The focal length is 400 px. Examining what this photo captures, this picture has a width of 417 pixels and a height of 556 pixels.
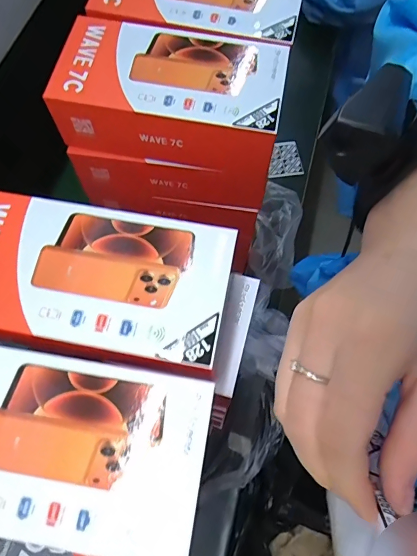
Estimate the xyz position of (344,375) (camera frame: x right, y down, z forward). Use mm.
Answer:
(48, 34, 141)

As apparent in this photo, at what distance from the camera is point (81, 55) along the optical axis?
32.7cm

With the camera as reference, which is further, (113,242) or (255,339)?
(255,339)

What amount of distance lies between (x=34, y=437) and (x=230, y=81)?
0.931ft

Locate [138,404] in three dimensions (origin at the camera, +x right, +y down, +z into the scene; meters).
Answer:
(-0.038, 0.070, 0.221)

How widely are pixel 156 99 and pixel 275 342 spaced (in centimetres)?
40.4

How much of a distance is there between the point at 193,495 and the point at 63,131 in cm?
29.8

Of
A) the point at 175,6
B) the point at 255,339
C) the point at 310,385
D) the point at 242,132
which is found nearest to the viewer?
the point at 310,385

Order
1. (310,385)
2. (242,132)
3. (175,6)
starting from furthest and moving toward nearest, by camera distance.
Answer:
(175,6) → (242,132) → (310,385)

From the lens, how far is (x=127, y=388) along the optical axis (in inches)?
8.85

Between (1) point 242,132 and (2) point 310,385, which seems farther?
(1) point 242,132

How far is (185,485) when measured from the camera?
205mm

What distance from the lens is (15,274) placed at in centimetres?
25.4

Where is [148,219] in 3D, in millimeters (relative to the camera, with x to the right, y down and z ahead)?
(-40, -39, 266)

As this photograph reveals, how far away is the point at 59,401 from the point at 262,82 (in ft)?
0.900

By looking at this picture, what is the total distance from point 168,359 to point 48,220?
0.123m

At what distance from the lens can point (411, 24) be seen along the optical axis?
27.0 centimetres

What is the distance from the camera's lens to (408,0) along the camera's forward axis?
0.887ft

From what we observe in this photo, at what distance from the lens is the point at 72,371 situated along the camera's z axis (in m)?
0.229

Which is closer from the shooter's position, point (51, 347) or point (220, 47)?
point (51, 347)

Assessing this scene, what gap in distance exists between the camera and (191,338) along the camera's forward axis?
0.776 feet

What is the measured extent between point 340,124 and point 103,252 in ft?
0.512

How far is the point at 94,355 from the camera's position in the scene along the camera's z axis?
234 millimetres
